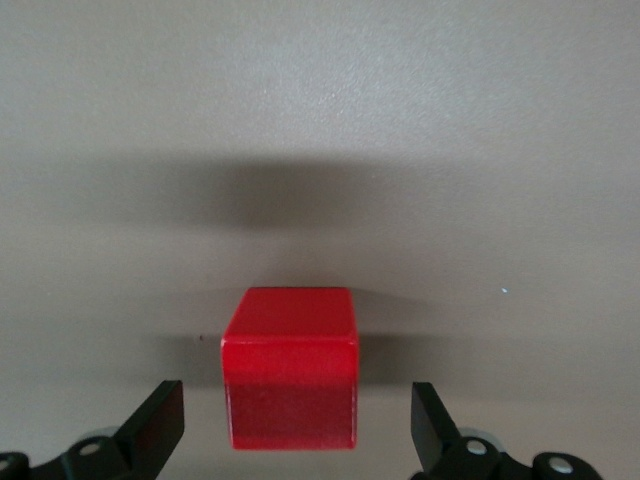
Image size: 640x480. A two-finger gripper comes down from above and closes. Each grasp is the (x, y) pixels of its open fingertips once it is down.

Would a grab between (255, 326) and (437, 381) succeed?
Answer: No

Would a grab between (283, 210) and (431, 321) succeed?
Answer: No

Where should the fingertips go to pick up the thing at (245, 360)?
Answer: [[214, 354], [378, 354]]

